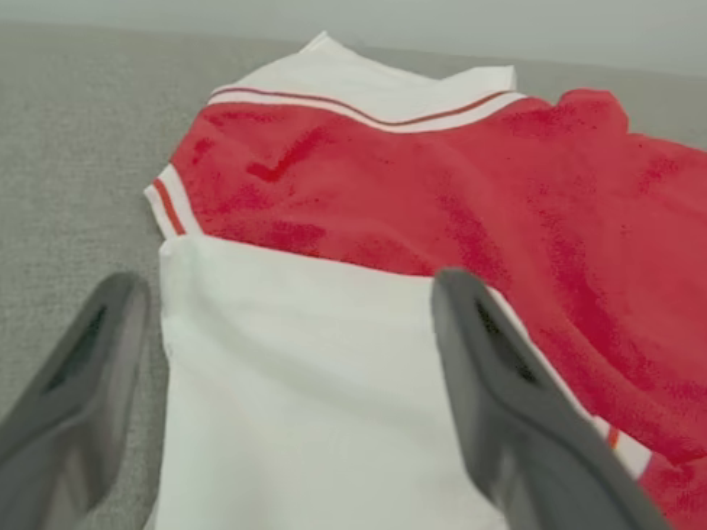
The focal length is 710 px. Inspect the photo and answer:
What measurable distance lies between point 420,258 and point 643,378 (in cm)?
8.1

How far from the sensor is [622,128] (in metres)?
0.333

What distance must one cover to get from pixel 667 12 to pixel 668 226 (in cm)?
47.6

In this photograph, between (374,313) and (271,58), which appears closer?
(374,313)

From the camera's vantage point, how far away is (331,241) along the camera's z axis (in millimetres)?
245

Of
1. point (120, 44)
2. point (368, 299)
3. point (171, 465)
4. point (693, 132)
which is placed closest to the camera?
point (171, 465)

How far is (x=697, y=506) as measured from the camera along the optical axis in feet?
0.724

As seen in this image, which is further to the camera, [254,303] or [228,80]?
[228,80]

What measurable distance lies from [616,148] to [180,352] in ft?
0.711

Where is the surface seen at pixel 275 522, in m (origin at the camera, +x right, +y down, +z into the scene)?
(-0.019, 0.062, 0.179)

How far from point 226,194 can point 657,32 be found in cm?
61.6

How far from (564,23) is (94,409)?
688 millimetres

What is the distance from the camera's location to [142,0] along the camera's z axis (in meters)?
0.538

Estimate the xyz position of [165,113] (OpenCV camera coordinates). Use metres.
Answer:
(-0.082, -0.065, 0.299)

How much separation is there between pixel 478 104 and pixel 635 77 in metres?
0.197

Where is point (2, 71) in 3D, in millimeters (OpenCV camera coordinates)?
(-160, -87, 301)

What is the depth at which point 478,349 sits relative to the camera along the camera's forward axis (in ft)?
0.289

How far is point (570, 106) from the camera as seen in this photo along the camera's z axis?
0.336 meters

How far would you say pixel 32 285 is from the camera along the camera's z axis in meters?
0.215

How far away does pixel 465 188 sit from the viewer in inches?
11.42

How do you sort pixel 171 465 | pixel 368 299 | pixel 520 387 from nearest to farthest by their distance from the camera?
pixel 520 387 → pixel 171 465 → pixel 368 299

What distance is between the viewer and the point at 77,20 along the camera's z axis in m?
0.533

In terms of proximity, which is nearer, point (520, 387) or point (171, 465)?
point (520, 387)
